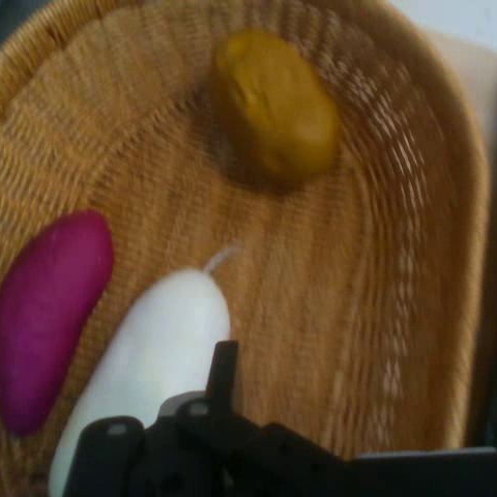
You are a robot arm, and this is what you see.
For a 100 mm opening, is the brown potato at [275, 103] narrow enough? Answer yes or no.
Yes.
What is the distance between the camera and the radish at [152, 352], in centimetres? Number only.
28.8
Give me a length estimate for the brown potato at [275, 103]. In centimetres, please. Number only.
9.1
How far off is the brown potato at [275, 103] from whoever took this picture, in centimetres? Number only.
33.5
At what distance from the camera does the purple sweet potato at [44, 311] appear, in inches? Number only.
12.1
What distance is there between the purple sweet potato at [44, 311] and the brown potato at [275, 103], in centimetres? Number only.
16.0
